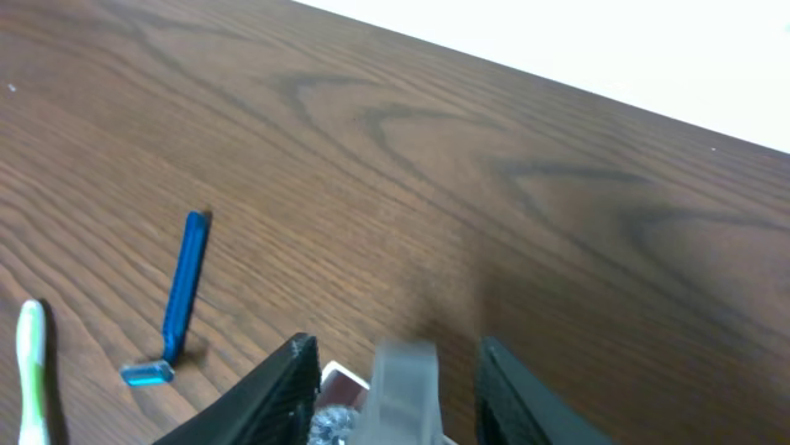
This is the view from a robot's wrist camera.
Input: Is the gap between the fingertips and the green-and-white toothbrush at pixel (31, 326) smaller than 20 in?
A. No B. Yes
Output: B
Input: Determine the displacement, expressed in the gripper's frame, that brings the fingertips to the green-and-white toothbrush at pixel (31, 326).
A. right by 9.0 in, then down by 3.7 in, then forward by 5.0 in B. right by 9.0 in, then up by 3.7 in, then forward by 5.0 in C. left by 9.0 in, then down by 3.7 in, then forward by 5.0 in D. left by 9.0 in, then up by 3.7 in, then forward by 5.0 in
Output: C
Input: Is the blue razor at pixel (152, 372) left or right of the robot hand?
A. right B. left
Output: B
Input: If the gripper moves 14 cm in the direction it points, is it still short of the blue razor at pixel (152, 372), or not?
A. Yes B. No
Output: B
